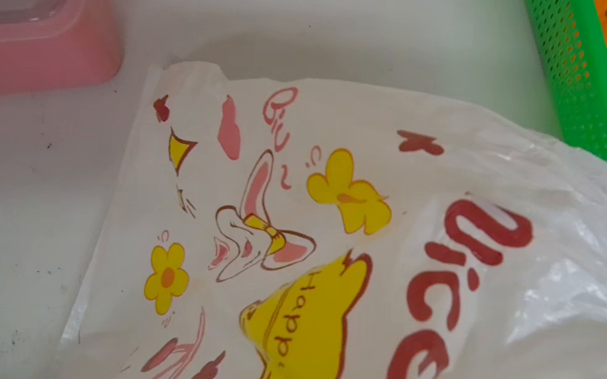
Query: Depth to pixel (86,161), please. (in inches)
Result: Pixel (86,161) sits 13.0 inches from the camera.
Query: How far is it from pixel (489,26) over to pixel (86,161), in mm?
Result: distance from pixel (489,26) to pixel (86,161) is roughly 338 millimeters
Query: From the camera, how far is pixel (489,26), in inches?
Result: The distance between the lens and pixel (489,26) is 14.4 inches.
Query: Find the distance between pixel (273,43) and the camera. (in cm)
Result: Relative to the camera, pixel (273,43) sits at a depth of 35.6 centimeters.
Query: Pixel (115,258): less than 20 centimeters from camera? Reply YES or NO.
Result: NO
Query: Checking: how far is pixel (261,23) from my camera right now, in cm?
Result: The range from the camera to pixel (261,23) is 36.0 centimeters.
